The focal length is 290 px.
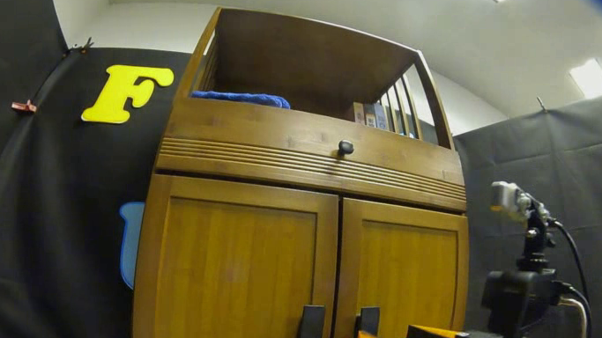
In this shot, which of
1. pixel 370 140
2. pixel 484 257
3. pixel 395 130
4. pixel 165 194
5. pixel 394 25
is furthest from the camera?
pixel 394 25

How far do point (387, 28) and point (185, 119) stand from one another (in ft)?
7.61

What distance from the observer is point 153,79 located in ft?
3.14

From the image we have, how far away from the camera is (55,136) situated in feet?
2.30

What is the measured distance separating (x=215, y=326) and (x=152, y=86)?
38.81 inches

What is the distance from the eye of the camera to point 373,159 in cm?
48.6

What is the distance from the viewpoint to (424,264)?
434 millimetres

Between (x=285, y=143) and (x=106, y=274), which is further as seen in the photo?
(x=106, y=274)

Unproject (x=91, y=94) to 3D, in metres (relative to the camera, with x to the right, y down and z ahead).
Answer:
(-0.761, -0.371, 0.824)

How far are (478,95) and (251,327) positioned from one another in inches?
128.61

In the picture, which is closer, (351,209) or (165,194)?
(165,194)

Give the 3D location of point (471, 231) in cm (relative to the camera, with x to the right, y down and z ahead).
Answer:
(85.7, 29.5, 118.6)

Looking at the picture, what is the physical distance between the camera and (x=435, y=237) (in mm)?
461

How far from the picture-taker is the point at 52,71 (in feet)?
2.57

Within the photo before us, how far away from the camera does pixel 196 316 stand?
30.9cm

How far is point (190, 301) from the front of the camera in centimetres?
31.6

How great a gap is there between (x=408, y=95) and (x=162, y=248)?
0.81 meters

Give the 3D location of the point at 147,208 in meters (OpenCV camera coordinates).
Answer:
(-0.213, 0.055, 0.349)

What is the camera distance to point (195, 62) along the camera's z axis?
1.767ft

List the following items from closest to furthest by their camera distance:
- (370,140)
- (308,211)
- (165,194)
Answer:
(165,194), (308,211), (370,140)

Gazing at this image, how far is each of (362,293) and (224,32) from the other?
0.86 m

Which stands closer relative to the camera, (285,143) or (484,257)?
(285,143)

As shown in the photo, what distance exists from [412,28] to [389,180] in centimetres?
226.4
